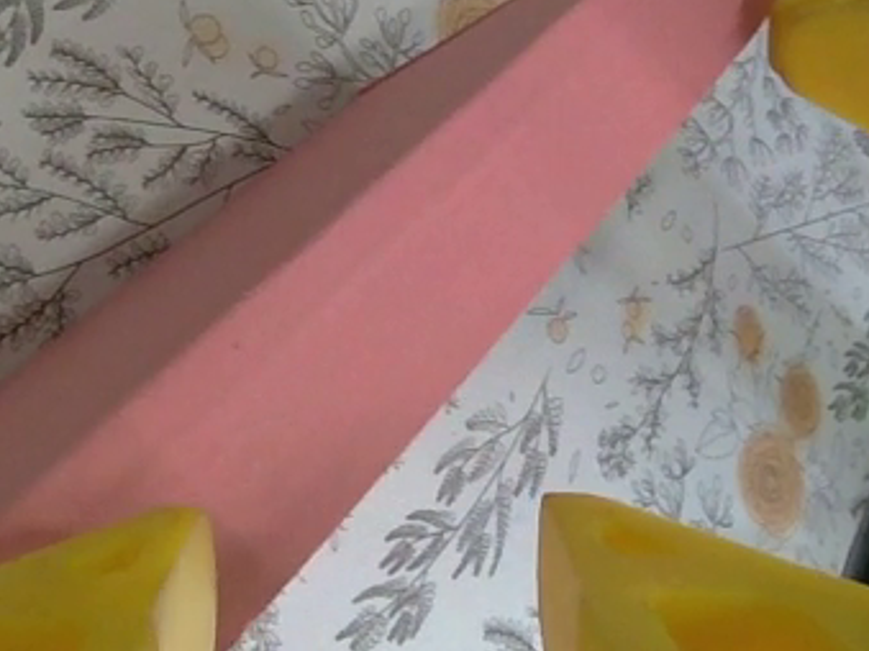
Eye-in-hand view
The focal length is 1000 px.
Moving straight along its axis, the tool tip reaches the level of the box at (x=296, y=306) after 0.043m.
